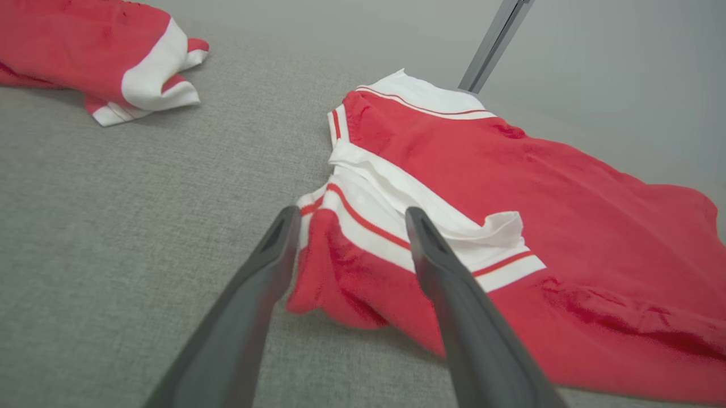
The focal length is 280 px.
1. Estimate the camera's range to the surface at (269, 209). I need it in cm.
16.8 cm.
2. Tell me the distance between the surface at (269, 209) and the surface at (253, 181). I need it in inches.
1.0 in.
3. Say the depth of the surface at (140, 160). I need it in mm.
169 mm.
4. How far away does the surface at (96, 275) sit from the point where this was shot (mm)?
126 mm.
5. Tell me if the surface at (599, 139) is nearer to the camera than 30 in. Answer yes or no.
Yes.
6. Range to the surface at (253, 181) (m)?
0.178 m.
